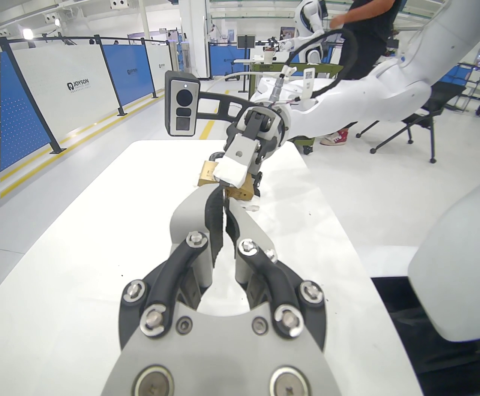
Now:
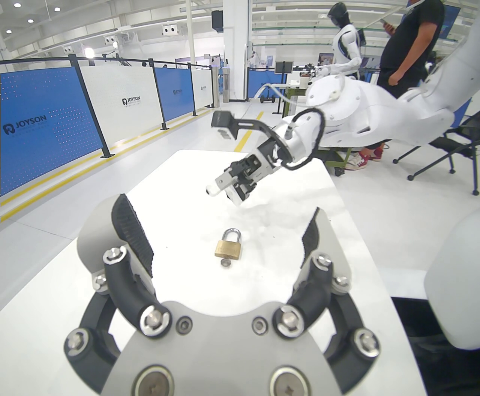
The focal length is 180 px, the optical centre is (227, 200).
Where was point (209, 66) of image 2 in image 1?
[166, 42]
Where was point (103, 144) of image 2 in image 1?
[51, 138]
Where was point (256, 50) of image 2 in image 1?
[216, 24]
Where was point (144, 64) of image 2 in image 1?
[91, 42]
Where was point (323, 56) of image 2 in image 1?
[285, 30]
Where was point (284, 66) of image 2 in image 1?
[247, 40]
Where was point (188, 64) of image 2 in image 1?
[141, 40]
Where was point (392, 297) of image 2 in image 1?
[372, 279]
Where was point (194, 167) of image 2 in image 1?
[153, 161]
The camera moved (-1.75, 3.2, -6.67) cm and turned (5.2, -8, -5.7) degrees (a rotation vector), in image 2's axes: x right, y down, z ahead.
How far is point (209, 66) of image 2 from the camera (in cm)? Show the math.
Same point in image 1: (166, 42)
Lens distortion: too large to triangulate
Depth ≈ 444.9 cm
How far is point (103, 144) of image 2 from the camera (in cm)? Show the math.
Same point in image 1: (51, 138)
Lens distortion: too large to triangulate
Depth ≈ 227.1 cm
